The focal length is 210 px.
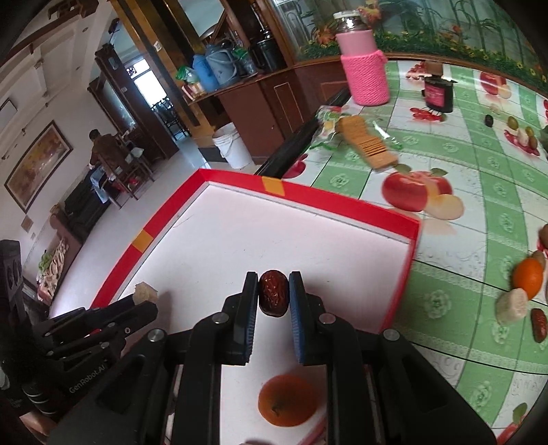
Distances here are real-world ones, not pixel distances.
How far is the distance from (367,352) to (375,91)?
15.13 inches

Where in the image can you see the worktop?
(452, 164)

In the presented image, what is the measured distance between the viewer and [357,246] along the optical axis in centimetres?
15.5

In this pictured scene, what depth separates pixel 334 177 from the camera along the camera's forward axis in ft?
0.74

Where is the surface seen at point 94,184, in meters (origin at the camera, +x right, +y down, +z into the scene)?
(-2.760, -0.645, 2.383)

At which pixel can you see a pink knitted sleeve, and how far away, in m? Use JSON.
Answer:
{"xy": [365, 65], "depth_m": 0.245}

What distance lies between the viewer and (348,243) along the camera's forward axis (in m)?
0.16

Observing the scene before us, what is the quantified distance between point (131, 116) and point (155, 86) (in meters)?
1.36

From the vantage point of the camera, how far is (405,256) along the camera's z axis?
0.442 feet

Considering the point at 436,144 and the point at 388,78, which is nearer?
the point at 436,144

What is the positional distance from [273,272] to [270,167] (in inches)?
7.22

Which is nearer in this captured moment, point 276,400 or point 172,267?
point 276,400

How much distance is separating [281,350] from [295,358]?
1.1 centimetres

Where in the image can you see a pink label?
[438,94]

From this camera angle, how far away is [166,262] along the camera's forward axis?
21.6cm

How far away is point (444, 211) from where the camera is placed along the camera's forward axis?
144mm

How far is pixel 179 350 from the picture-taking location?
0.06m

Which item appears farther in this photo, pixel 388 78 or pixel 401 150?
pixel 388 78

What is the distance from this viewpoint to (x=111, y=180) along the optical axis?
2.40 m

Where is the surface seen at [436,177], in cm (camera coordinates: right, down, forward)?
(17.4, -5.2, 16.8)
